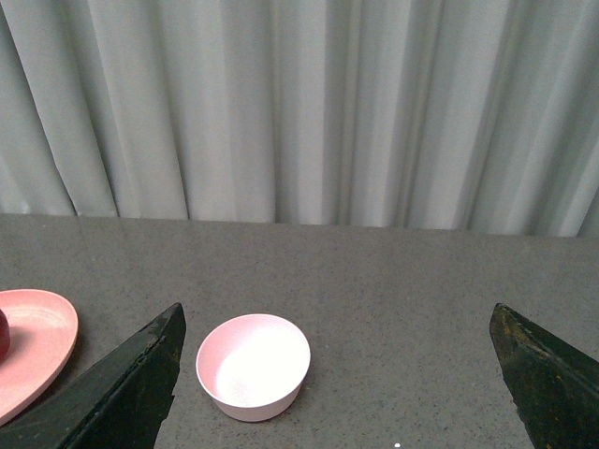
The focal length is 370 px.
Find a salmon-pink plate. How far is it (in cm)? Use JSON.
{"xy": [42, 318], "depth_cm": 49.3}
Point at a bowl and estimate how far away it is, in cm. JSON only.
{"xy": [253, 362], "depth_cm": 43.9}
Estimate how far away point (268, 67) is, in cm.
59.5
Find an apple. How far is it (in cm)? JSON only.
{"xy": [5, 336], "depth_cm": 43.4}
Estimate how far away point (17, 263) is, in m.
0.613
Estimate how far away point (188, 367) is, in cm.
43.9
